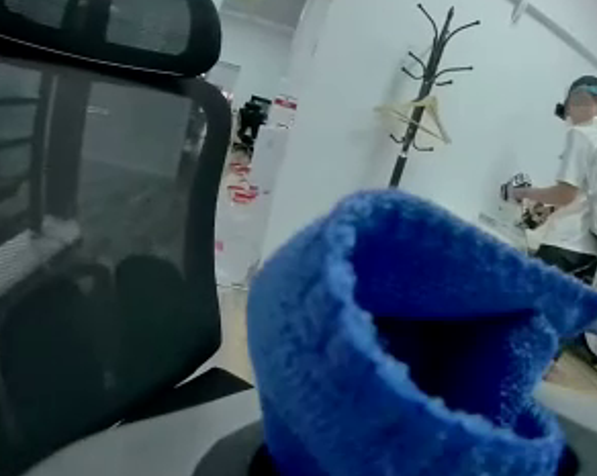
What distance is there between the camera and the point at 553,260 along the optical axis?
961 mm

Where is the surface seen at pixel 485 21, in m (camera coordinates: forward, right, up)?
(1.309, 0.988, 1.281)

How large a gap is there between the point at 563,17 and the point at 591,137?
48.03 inches

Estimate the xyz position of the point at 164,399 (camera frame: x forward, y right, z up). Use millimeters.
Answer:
(562, -262, -294)

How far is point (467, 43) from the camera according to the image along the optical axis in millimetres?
1368

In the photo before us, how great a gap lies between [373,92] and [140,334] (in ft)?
4.889

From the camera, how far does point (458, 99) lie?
4.871 feet

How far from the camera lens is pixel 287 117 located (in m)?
2.673

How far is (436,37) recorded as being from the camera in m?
1.191

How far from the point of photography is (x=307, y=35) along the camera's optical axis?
3.027 m

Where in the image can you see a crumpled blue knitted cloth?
(405, 378)

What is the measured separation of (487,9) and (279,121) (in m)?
1.904

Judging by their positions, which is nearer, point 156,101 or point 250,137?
point 156,101

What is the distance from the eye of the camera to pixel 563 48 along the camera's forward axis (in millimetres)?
1310

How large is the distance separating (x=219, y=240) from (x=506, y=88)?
1.919 m

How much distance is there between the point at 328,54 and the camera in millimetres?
1438

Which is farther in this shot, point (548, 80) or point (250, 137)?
point (250, 137)

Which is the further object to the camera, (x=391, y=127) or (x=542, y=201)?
(x=391, y=127)
